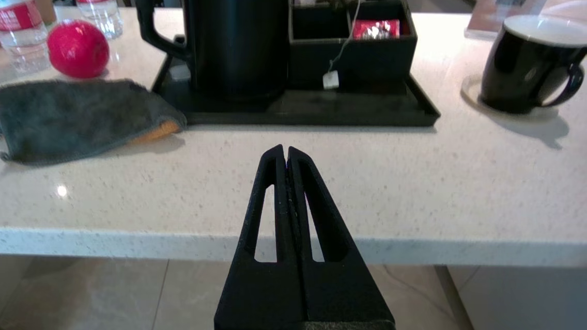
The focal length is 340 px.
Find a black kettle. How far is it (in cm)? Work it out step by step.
Location: (234, 50)
Endpoints: (149, 42), (288, 42)
Size in pixels = 288 - 149 = 139 px
Actual size: about 17.4 cm
Distance = focal length * actual size / size in pixels = 340 * 17.4 / 139 = 42.6 cm
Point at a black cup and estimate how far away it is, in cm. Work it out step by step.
Location: (539, 46)
Endpoints: (528, 112), (541, 16)
Size in pixels = sqrt((541 - 528)^2 + (112 - 16)^2) = 97 px
Actual size: about 11.5 cm
Distance = focal length * actual size / size in pixels = 340 * 11.5 / 97 = 40.3 cm
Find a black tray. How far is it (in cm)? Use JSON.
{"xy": [392, 103], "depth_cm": 41.7}
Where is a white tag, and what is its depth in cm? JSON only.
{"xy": [330, 77], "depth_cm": 45.4}
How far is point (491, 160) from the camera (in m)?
0.343
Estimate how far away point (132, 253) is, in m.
0.303
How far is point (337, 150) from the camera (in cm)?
36.1
